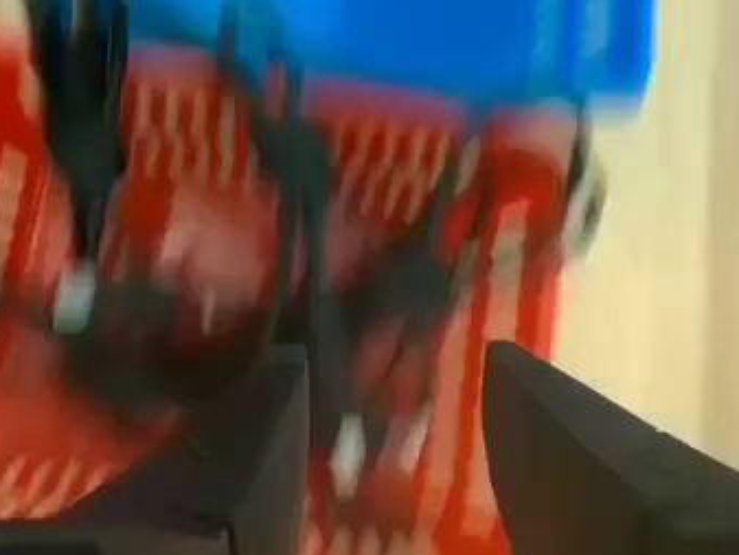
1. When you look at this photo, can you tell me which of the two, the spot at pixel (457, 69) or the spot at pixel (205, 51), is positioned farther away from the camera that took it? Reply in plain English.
Between the spot at pixel (457, 69) and the spot at pixel (205, 51), the greater distance from the camera belongs to the spot at pixel (457, 69).
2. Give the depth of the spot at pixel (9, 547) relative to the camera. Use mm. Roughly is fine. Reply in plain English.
The range from the camera to the spot at pixel (9, 547) is 34 mm.
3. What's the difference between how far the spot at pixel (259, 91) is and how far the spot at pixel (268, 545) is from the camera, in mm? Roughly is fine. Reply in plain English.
The distance from the camera to the spot at pixel (259, 91) minus the distance to the spot at pixel (268, 545) comes out to 86 mm.
